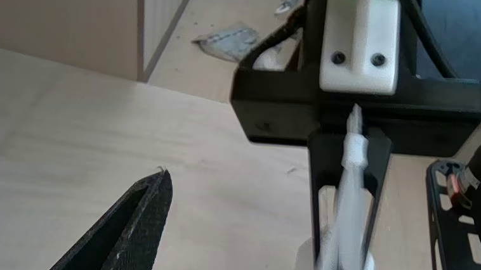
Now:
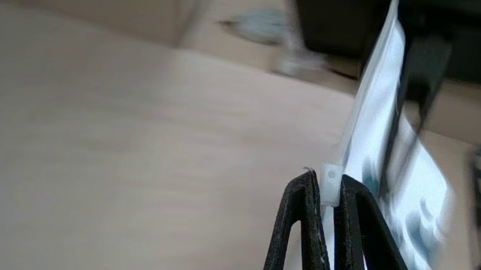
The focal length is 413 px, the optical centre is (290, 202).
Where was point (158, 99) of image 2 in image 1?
[113, 133]
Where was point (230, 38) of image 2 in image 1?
[203, 58]
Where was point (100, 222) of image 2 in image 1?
[53, 256]
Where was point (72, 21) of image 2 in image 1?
[29, 60]
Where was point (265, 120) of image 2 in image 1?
[217, 150]
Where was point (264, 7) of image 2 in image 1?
[237, 26]
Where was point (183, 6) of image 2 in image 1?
[136, 44]
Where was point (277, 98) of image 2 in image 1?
[230, 128]
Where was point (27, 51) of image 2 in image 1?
out of view
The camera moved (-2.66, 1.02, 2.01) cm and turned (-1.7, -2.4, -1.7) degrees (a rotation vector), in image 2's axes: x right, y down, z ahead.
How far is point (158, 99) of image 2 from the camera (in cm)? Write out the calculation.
Match in image 1: (113, 133)
Lens distortion: small
Corrected for the turn = (113, 133) rotated by (1.7, 2.4, 1.7) degrees = (134, 117)
Shift in x = 134 - 158 = -24 px
Pixels from centre = 134 - 290 = -156 px
Depth = (focal length · move right - pixels from centre · move ahead) / shift = (413 · (-2.66) - (-156) · 2.01) / (-24) = (-1098.58 - (-313.56)) / (-24) = -785.02 / (-24) = 32.7 cm
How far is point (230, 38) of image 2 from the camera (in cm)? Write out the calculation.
Match in image 1: (203, 58)
Lens distortion: small
Corrected for the turn = (203, 58) rotated by (1.7, 2.4, 1.7) degrees = (225, 43)
Shift in x = 225 - 230 = -5 px, too small to triangulate
Depth by eye ≈ 164.5 cm
